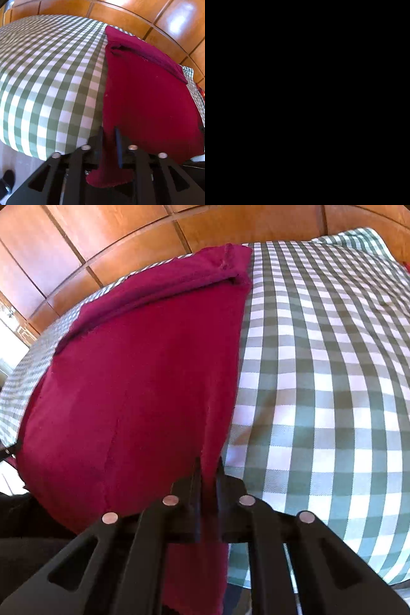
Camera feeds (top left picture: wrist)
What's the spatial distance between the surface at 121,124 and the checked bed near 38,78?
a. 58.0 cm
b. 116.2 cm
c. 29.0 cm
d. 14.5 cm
d. 14.5 cm
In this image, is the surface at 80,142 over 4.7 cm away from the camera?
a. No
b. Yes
b. Yes
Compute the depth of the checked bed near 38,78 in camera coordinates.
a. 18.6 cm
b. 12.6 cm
b. 12.6 cm
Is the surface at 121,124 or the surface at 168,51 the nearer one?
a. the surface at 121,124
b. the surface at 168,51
a. the surface at 121,124
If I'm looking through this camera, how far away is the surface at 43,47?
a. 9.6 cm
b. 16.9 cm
b. 16.9 cm
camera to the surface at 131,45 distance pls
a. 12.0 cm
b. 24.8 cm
b. 24.8 cm
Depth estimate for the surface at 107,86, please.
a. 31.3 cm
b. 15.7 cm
b. 15.7 cm
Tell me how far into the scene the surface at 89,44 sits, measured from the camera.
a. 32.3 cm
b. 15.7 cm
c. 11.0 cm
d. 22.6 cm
d. 22.6 cm
